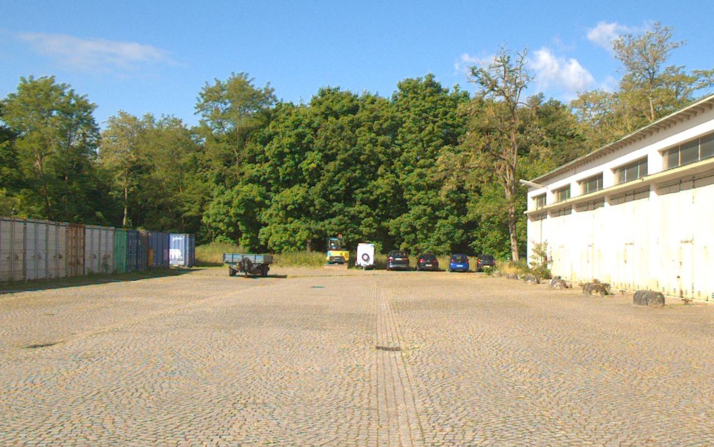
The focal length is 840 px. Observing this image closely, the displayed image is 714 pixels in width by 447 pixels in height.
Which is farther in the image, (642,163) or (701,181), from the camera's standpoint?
(642,163)

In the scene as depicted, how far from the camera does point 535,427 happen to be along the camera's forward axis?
7.28 metres

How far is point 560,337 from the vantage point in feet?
49.1

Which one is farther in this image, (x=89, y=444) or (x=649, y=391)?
(x=649, y=391)

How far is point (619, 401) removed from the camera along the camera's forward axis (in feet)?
27.7

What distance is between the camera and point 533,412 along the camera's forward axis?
8070mm

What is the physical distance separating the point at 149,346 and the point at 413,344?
4591 millimetres

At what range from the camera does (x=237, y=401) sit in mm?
8873

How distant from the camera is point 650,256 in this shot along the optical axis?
96.5ft

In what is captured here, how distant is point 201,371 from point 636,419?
19.2ft

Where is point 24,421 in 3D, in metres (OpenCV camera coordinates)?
(-3.04, 1.72, 7.79)

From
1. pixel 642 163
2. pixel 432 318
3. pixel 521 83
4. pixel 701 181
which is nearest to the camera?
pixel 432 318

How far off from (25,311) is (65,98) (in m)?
61.9

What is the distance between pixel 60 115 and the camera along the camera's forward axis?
78499 mm

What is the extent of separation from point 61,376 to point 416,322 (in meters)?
10.2

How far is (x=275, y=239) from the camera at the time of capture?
80174 mm

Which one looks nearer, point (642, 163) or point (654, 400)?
point (654, 400)

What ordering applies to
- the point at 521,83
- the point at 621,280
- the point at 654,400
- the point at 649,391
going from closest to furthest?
1. the point at 654,400
2. the point at 649,391
3. the point at 621,280
4. the point at 521,83

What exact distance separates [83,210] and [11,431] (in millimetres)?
75559

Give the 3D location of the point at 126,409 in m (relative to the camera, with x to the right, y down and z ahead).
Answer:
(-2.25, 1.72, 8.26)

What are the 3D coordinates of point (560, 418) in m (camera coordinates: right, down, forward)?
(1.91, 1.74, 7.76)

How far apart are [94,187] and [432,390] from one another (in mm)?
72789

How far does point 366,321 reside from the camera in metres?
19.9
